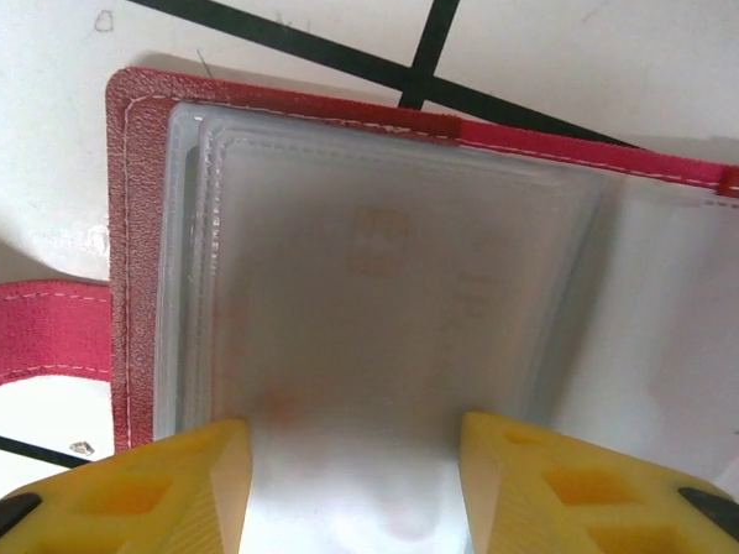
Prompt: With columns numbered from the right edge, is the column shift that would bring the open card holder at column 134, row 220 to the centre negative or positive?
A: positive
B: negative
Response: B

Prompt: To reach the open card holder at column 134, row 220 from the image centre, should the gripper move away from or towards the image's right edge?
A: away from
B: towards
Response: A

